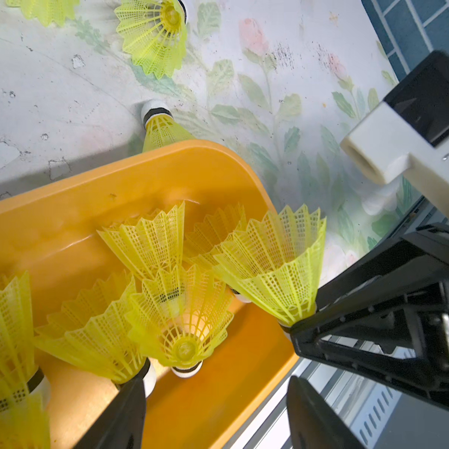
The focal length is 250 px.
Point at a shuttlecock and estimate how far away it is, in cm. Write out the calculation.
Position in the image: (152, 21)
Edges: (124, 39), (186, 39)
Size in the image = 186 - 124 = 62 px
Actual size: about 5.8 cm
Distance from the camera = focal length * actual size / size in the image = 250 * 5.8 / 62 = 23.4 cm
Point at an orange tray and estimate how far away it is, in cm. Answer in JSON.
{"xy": [35, 232], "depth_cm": 15.0}
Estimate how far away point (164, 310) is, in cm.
16.8
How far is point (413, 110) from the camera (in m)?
0.112
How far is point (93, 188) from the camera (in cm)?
14.4
